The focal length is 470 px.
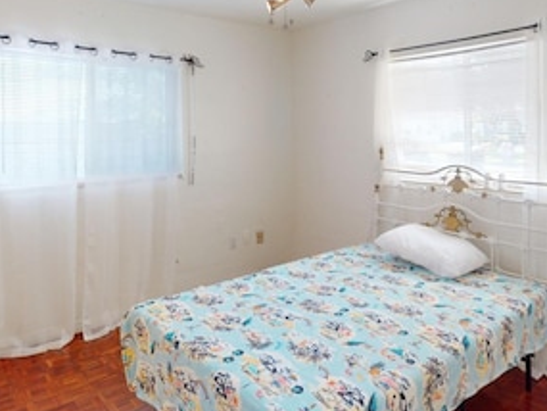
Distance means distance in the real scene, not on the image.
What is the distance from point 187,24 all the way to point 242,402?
10.7ft

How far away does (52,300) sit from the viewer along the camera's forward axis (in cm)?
357

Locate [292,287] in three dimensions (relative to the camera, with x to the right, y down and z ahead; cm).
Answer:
(12, 46, 276)

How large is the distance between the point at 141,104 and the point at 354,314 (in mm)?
2428

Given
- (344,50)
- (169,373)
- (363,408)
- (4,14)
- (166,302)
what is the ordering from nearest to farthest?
(363,408) → (169,373) → (166,302) → (4,14) → (344,50)

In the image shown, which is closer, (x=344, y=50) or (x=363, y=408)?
(x=363, y=408)

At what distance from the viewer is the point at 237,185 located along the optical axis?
4.45 metres

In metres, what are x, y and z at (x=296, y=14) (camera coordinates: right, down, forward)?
(0.21, -1.67, 4.02)

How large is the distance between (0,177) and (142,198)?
98 centimetres

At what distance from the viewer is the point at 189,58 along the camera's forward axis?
156 inches

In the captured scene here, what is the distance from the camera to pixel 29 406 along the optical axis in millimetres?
2797

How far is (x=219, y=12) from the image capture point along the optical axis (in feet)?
13.0

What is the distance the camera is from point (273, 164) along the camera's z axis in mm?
4664

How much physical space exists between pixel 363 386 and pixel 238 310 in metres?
0.86

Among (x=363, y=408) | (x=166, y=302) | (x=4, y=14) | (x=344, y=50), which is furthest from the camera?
(x=344, y=50)

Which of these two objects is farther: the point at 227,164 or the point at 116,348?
the point at 227,164

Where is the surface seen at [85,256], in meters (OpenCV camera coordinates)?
(-1.39, 0.37, 3.66)

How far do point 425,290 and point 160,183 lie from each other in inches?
91.0

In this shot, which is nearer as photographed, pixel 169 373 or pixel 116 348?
pixel 169 373

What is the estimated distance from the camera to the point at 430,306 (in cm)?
242

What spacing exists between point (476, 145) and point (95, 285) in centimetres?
296

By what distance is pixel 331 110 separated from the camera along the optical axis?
424 centimetres

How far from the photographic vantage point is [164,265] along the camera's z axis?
3.99 meters
